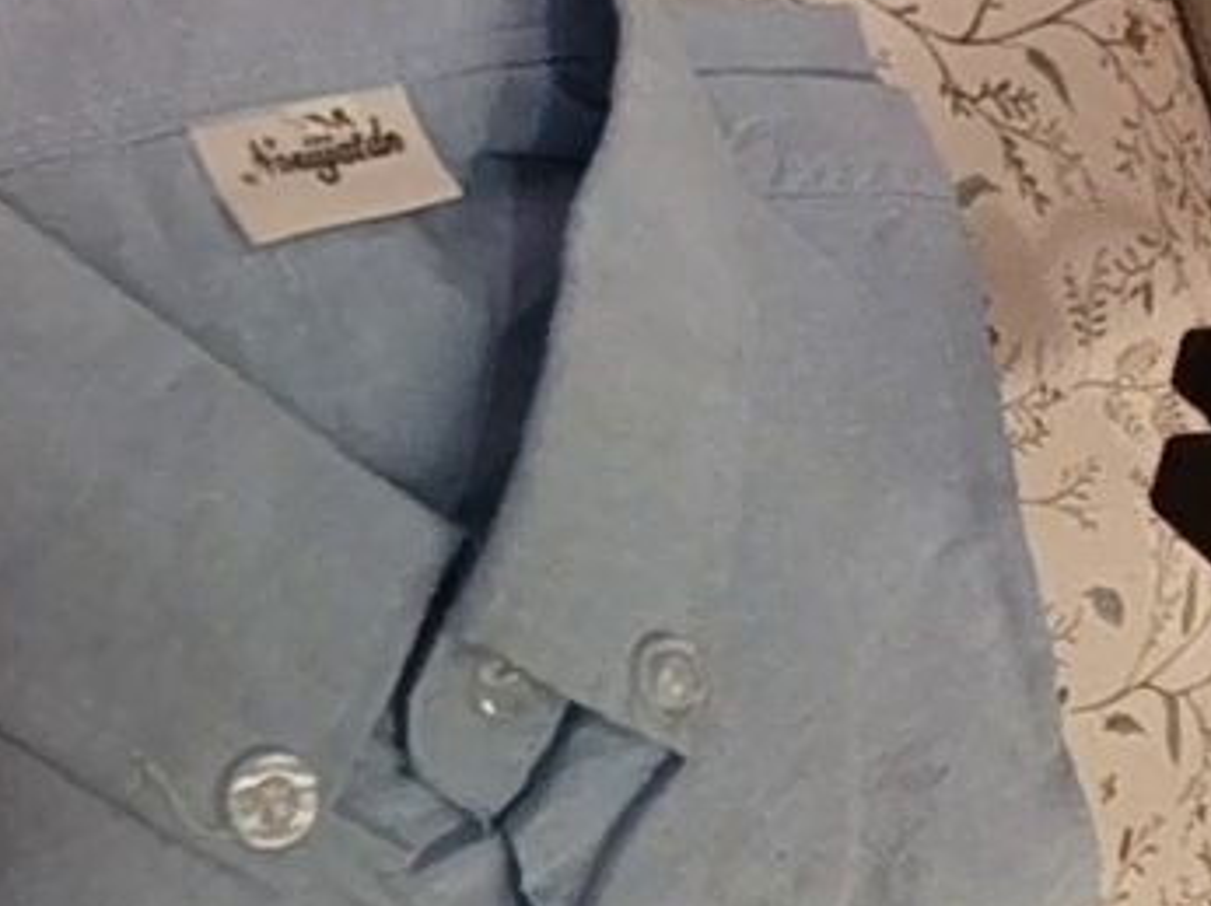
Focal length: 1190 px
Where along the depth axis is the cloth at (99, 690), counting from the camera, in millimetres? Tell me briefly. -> From the viewpoint of this photo, the cloth at (99, 690) is 128 mm away.
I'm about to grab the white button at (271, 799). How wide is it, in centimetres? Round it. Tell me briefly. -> The white button at (271, 799) measures 1 cm across.
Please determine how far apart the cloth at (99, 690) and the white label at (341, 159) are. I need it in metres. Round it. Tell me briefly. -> Straight-line distance, the cloth at (99, 690) to the white label at (341, 159): 0.07 m.
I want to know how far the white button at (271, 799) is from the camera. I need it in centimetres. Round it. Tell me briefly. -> Along the camera's viewing axis, the white button at (271, 799) is 14 cm out.
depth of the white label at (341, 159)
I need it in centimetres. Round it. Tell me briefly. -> The white label at (341, 159) is at a depth of 15 cm.
